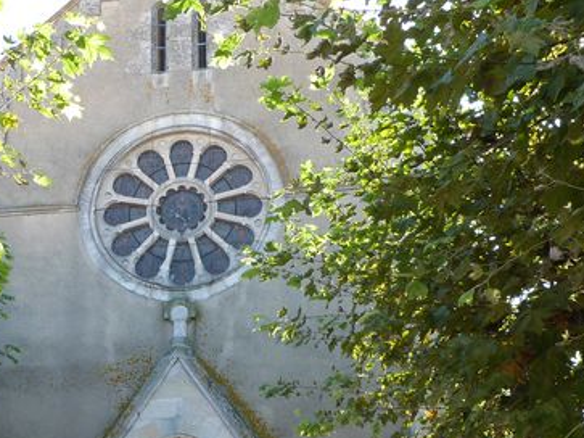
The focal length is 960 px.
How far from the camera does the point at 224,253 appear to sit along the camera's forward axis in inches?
599

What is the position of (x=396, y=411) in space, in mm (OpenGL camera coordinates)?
(971, -1802, -9084)

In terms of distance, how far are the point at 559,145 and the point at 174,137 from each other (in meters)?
11.8

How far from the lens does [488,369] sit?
6022mm

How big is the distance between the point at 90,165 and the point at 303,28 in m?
10.3

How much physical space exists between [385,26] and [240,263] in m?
9.58

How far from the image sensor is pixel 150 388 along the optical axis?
1369 centimetres

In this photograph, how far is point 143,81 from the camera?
16065mm

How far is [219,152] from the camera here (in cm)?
1585

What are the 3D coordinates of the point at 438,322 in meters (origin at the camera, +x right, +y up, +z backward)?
(0.95, -0.69, -6.50)

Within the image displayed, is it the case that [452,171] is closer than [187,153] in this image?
Yes

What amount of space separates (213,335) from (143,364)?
1.14m

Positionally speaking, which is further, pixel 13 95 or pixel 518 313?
pixel 13 95

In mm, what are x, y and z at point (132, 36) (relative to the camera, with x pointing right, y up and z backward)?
(-2711, 3097, -16401)

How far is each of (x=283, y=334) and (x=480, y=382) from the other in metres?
4.82

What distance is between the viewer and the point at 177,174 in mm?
15723

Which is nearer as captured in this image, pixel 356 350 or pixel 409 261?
pixel 409 261

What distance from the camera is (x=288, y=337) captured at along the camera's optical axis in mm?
10669

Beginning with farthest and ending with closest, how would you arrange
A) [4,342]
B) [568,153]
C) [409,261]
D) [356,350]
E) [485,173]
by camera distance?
1. [4,342]
2. [356,350]
3. [409,261]
4. [485,173]
5. [568,153]

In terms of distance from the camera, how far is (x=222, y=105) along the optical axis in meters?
15.9

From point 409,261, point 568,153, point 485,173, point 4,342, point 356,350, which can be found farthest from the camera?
point 4,342

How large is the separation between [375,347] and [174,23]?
373 inches

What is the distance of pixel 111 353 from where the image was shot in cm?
1434
